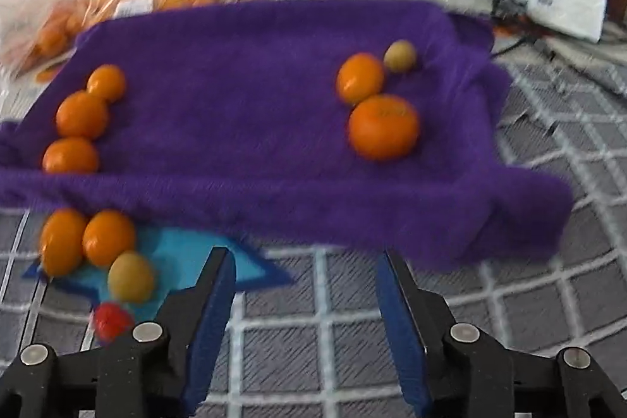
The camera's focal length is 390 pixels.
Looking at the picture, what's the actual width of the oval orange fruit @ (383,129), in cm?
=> 4.3
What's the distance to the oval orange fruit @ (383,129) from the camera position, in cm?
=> 21.8
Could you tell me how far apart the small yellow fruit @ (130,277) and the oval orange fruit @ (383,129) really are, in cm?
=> 15.9
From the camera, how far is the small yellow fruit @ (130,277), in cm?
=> 17.9
